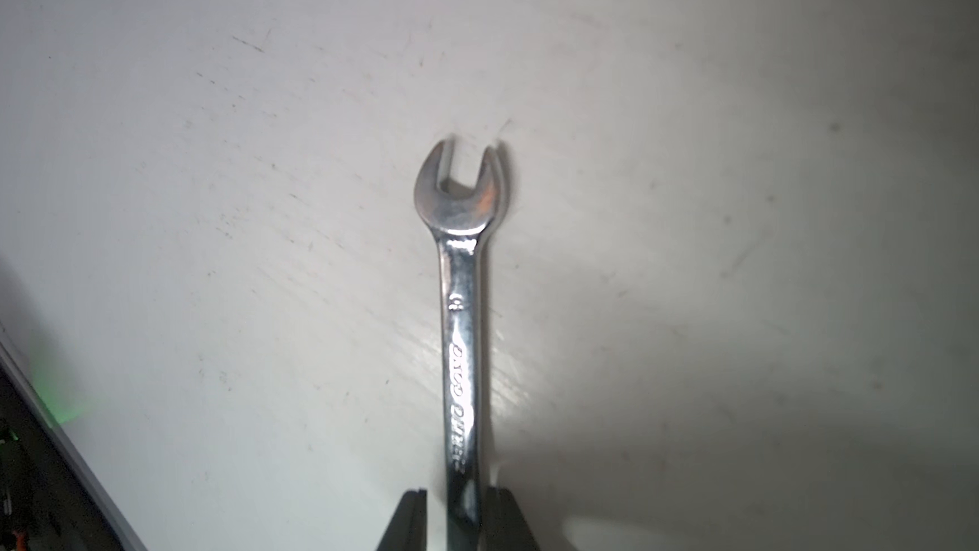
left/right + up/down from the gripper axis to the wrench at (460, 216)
right 0.1 inches, up 2.6 inches
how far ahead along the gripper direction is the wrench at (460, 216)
0.8 inches
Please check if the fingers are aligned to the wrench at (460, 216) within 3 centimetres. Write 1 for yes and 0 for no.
0
